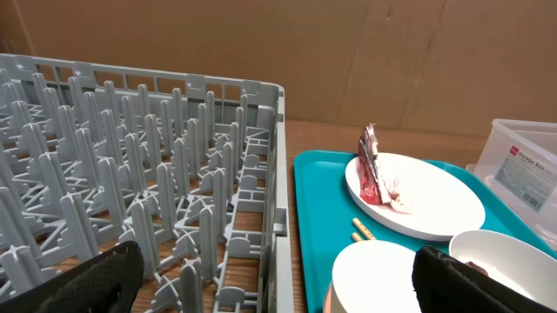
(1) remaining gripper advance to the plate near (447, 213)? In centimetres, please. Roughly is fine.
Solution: 24 centimetres
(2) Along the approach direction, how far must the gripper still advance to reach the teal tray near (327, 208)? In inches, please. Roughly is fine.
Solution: 9 inches
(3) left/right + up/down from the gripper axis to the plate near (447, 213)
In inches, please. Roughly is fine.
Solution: 9 inches to the right, 6 inches down
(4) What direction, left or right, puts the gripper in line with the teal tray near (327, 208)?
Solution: Right
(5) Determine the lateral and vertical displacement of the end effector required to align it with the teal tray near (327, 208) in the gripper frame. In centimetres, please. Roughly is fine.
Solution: 6 centimetres to the right, 15 centimetres down
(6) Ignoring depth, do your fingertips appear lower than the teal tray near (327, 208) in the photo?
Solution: Yes
